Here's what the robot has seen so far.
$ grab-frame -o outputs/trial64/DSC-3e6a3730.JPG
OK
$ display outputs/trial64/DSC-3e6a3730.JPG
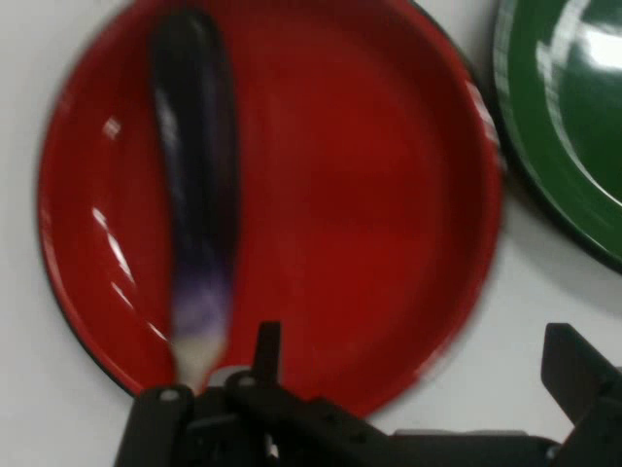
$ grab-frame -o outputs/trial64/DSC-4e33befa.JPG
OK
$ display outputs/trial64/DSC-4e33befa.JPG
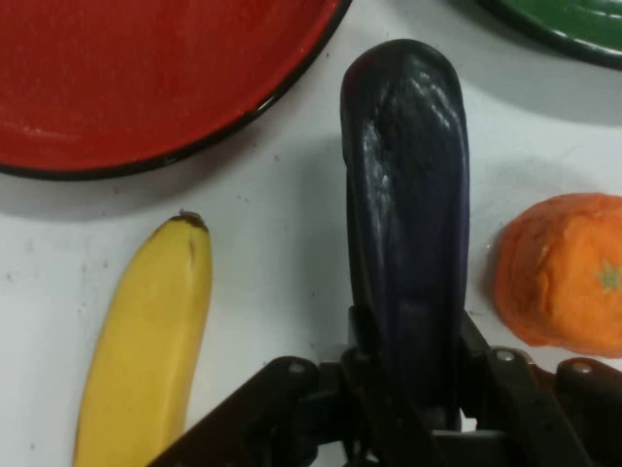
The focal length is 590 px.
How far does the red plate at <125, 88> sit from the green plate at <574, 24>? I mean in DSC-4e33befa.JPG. ~18.5 cm
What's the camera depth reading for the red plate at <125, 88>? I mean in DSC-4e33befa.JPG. ~25.8 cm
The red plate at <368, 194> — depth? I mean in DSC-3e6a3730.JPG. ~32.2 cm
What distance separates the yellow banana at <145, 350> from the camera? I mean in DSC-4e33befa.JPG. ~22.6 cm
